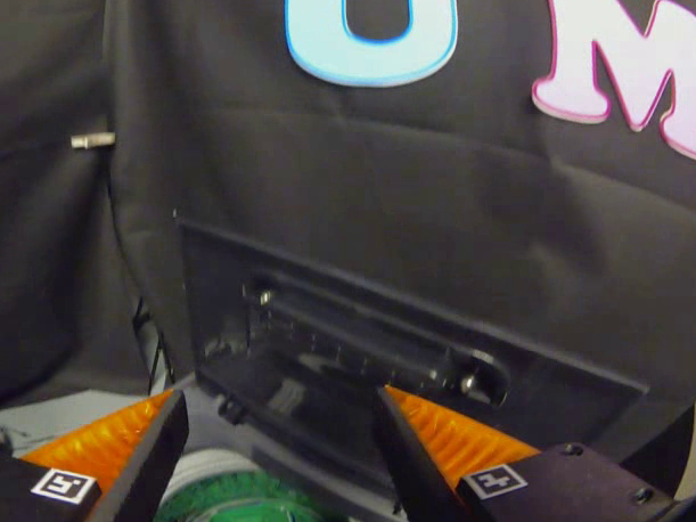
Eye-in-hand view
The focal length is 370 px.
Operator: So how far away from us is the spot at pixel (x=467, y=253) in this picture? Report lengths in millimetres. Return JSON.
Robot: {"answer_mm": 566}
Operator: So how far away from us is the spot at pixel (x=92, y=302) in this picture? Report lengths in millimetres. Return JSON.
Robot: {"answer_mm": 940}
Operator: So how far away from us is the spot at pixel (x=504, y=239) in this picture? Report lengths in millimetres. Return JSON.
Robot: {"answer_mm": 535}
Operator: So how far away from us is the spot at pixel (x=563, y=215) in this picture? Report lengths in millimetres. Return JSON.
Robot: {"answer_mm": 481}
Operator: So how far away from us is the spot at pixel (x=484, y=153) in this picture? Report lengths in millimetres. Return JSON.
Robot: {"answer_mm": 494}
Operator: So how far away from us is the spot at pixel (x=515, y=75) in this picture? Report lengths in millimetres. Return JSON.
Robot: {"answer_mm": 424}
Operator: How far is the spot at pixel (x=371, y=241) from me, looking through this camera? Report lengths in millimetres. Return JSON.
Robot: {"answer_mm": 623}
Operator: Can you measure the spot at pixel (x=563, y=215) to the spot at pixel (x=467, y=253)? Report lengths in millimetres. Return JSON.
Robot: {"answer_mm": 168}
